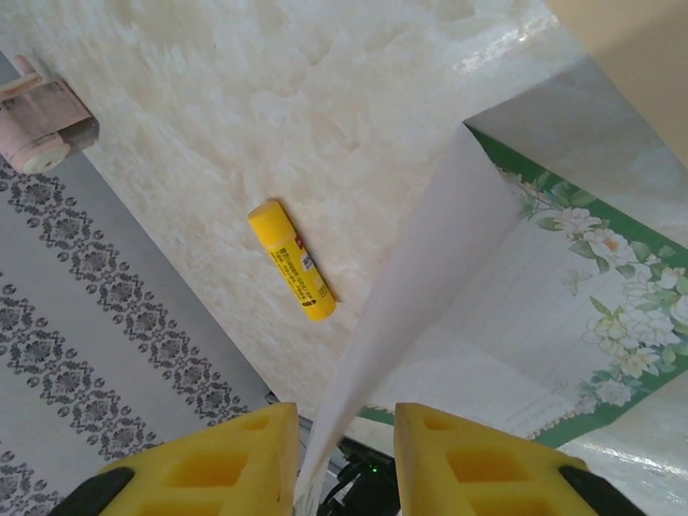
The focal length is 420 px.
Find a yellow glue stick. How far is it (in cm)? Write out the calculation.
Pixel: (271, 225)
Endpoints: (260, 206), (326, 316)
Size in the image = √((326 − 260)² + (316 − 206)²) = 128 px
True size ≈ 9.7 cm
Distance from the camera = focal length × true size / size in the image = 420 × 9.7 / 128 = 31.8 cm
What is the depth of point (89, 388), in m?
0.620
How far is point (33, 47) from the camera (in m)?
0.438
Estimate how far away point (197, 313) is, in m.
0.717
